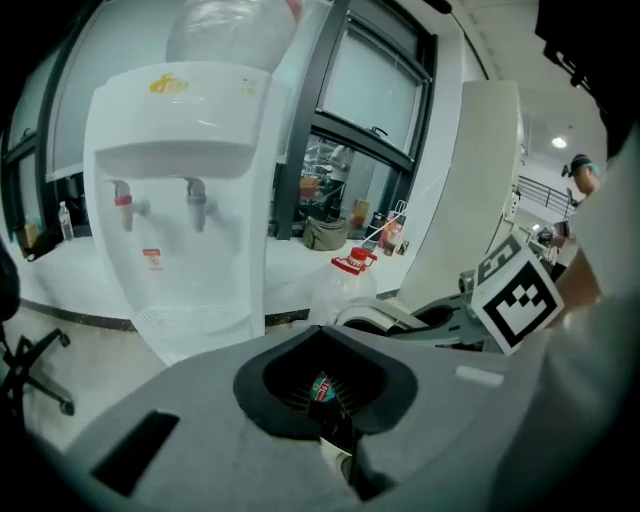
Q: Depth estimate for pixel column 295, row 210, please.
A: 104.0 cm, roughly.
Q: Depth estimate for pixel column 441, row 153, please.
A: 79.6 cm, roughly.
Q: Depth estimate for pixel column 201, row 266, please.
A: 21.9 cm, roughly.
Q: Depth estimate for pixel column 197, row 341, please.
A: 25.0 cm, roughly.
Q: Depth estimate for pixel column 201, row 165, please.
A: 14.4 cm, roughly.
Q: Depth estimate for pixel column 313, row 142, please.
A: 79.8 cm, roughly.
